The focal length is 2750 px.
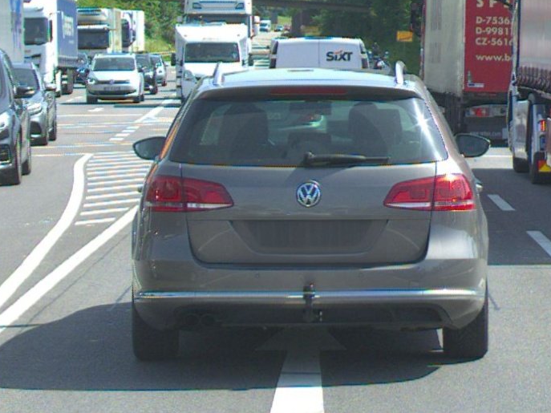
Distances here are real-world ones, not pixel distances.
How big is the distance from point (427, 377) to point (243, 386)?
3.11 feet

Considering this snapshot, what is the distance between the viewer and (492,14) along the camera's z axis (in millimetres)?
47812

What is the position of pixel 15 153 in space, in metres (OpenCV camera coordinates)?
(-3.14, -0.64, 33.35)

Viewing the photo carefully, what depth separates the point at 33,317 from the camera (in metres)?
16.3

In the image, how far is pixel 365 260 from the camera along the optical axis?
12532mm

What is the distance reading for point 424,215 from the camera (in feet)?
41.1

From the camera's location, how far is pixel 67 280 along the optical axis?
18730 mm

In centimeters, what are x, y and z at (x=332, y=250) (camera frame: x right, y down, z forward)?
(26, 20, 1253)

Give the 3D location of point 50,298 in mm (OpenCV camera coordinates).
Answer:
(-1423, 578, 17448)

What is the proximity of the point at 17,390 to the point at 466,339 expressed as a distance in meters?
2.10

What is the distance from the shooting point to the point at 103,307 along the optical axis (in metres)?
16.9

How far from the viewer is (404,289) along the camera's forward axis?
487 inches

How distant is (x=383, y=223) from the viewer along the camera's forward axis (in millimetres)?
12442

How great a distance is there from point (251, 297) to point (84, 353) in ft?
7.20

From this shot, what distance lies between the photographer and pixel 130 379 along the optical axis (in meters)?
13.2
